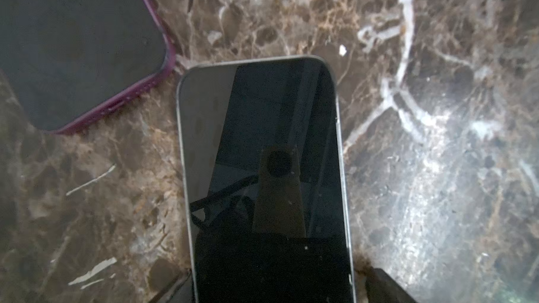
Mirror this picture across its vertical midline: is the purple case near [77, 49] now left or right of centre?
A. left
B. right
B.

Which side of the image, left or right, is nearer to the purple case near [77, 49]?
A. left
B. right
A.

